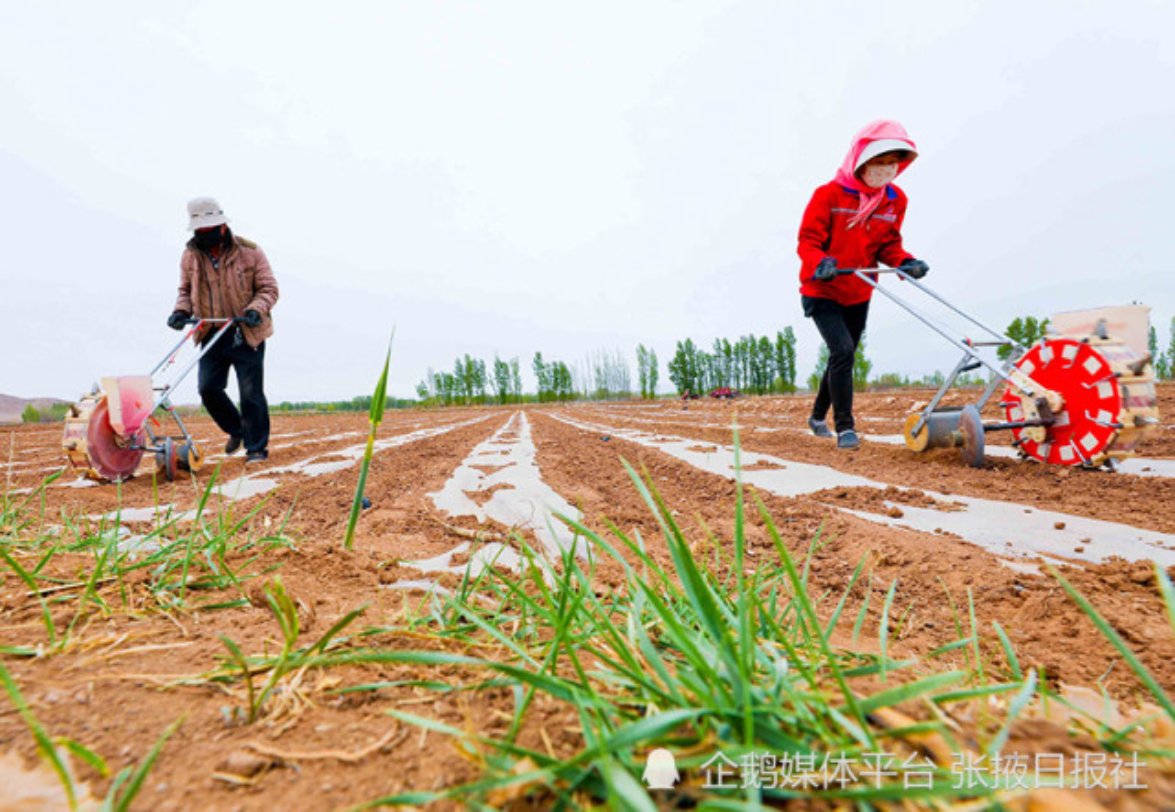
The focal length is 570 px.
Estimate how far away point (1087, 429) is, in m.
2.150
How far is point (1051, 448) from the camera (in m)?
2.296
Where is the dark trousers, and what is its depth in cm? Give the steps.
Position in the image: (840, 356)
Edges: (834, 301), (838, 431)
Span in the image = √((838 - 834)² + (431 - 301)²) = 130 px
Real span ≈ 70.3 cm
Distance from the camera = focal length · real span / span in the image = 570 · 70.3 / 130 = 308.2 cm
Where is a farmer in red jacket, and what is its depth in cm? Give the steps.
Position in the image: (853, 242)
Edges: (820, 433), (878, 121)
Span in the image = √((878 - 820)² + (433 - 121)²) = 317 px
Real span ≈ 167.1 cm
Distance from the camera = focal length · real span / span in the image = 570 · 167.1 / 317 = 300.5 cm
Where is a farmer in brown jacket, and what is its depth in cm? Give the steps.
Position in the image: (228, 296)
Edges: (209, 198), (250, 460)
Span in the image = √((250 - 209)² + (460 - 198)²) = 265 px
Real span ≈ 157.3 cm
Distance from the camera = focal length · real span / span in the image = 570 · 157.3 / 265 = 338.3 cm
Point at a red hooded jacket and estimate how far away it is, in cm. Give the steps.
Position in the image: (858, 237)
Edges: (827, 297), (888, 121)
Span in the image = √((888 - 827)² + (297 - 121)²) = 186 px
Real span ≈ 98.4 cm
Distance from the camera = focal length · real span / span in the image = 570 · 98.4 / 186 = 301.5 cm
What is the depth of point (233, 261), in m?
3.361
